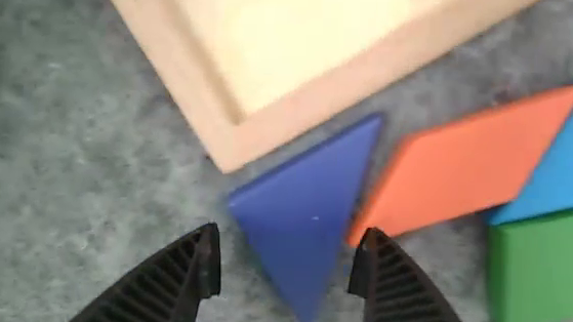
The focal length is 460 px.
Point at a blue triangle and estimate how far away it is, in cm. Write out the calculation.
Location: (312, 217)
Edges: (243, 185), (349, 224)
Size in pixels = √((349 − 243)² + (224 − 185)²) = 113 px
Actual size ≈ 3.2 cm
Depth = focal length × actual size / size in pixels = 460 × 3.2 / 113 = 13.0 cm
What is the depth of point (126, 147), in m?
0.128
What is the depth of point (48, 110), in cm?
12.4
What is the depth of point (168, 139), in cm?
12.8
